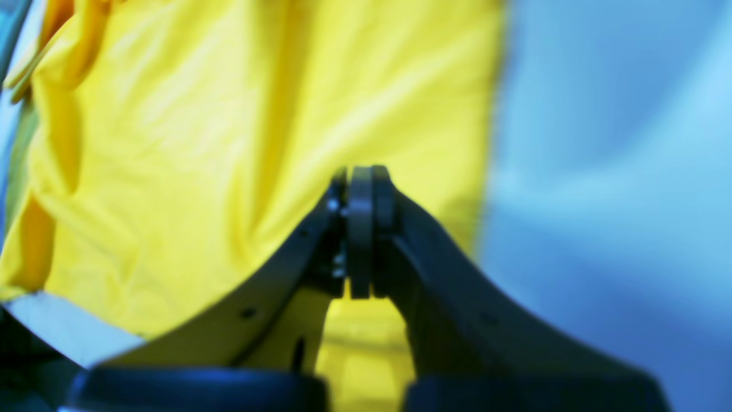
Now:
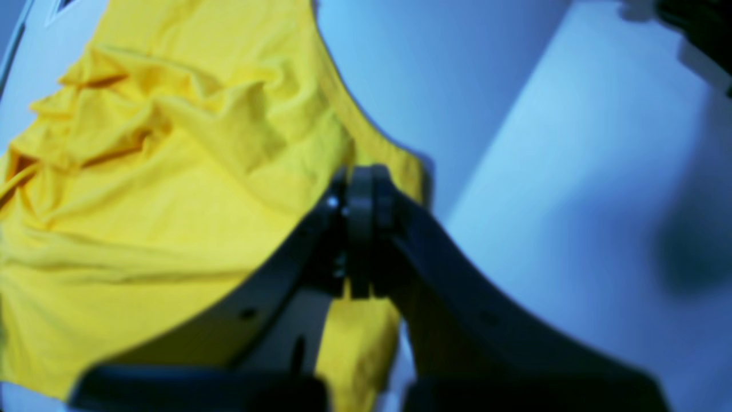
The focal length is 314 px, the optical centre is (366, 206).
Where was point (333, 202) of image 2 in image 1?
on the gripper
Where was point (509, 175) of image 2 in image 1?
out of view
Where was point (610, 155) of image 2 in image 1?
out of view
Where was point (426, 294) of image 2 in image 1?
on the gripper
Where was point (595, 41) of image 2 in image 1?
out of view
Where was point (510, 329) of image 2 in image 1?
on the gripper
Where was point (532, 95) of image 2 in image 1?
out of view
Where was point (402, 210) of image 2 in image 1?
on the gripper
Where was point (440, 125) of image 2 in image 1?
out of view
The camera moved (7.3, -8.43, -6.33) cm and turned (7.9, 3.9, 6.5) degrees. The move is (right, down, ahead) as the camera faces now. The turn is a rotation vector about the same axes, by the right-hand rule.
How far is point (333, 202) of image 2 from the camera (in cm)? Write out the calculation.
Same point in image 1: it moves with the camera, so can't triangulate
Depth ≈ 9.5 cm
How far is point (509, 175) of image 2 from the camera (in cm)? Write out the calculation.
Same point in image 1: out of view, so can't triangulate
Depth ≈ 19.3 cm
